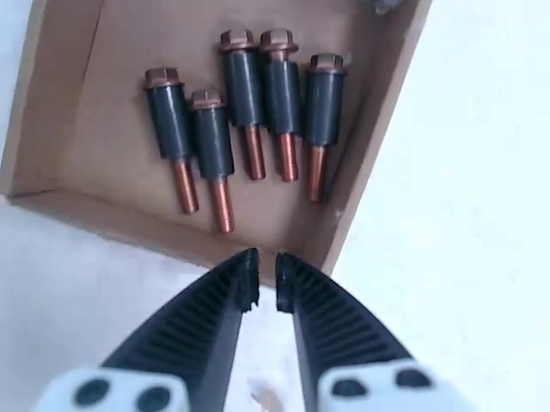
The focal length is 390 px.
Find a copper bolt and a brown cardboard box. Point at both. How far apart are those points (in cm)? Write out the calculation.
Copper bolt: at (218, 186), depth ≈ 20.6 cm
Brown cardboard box: at (82, 165), depth ≈ 21.0 cm
Difference in the image plane ≈ 7.5 cm
Depth difference = 21.0 − 20.6 = 0.4 cm
Total distance = √(difference in the image plane² + depth difference²) = √(7.5² + 0.4²) = 7.5 cm
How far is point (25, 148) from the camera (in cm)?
18.0
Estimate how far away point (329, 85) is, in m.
0.190
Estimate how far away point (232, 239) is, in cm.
21.9
